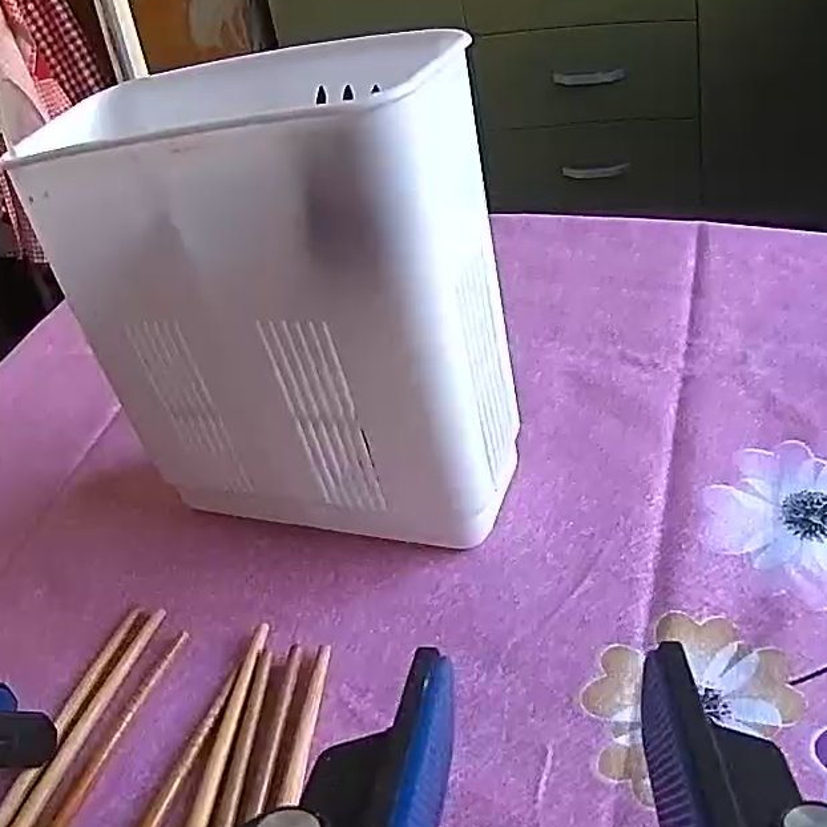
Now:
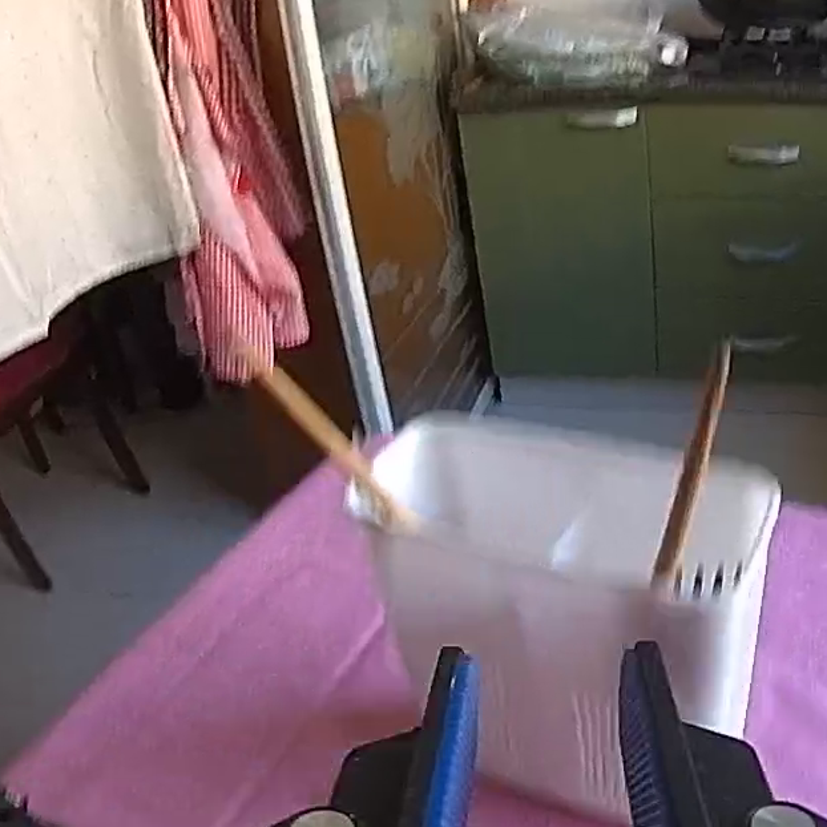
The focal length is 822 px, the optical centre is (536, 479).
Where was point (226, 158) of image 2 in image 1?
[23, 43]
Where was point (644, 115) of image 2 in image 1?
out of view
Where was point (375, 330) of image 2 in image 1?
hidden
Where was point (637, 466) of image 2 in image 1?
[312, 55]
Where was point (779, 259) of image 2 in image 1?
[607, 83]
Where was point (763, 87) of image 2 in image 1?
out of view
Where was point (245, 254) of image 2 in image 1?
hidden
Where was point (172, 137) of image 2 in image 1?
out of view
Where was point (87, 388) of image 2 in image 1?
out of view
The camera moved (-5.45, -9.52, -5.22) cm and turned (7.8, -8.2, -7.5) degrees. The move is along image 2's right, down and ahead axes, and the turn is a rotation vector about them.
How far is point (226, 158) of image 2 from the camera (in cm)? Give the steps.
In image 1: (23, 43)
Lens distortion: too large to triangulate
Depth by eye ≈ 111.2 cm
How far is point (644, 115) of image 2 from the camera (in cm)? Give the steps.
In image 1: out of view, so can't triangulate
Depth by eye ≈ 155.5 cm
